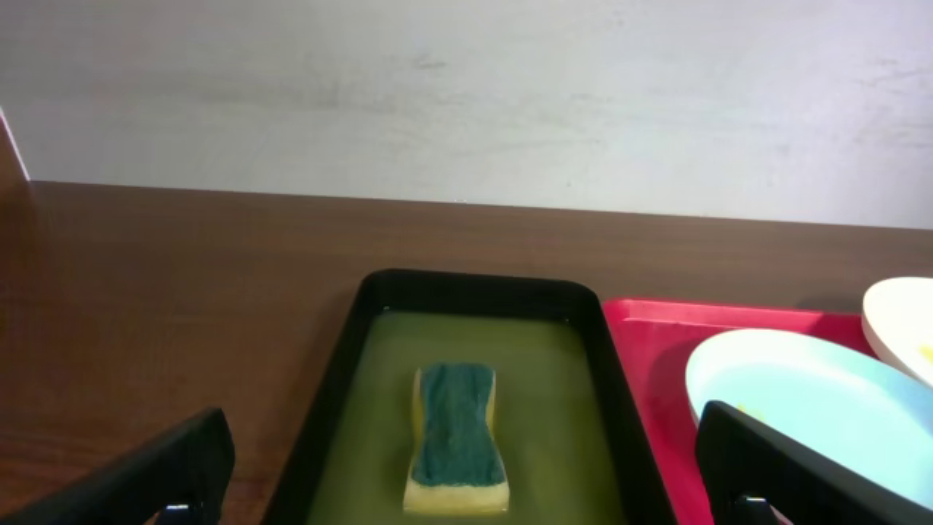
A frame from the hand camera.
(1) If a crop mistakenly cut the part of the red tray at pixel <659, 328> out of the photo, which half was removed, right or left?
A. right
B. left
Solution: A
(2) Which way does the white plate at pixel <824, 394> travel if it's shoved outward, away from the photo's middle, left or right?
A. left
B. right
Solution: B
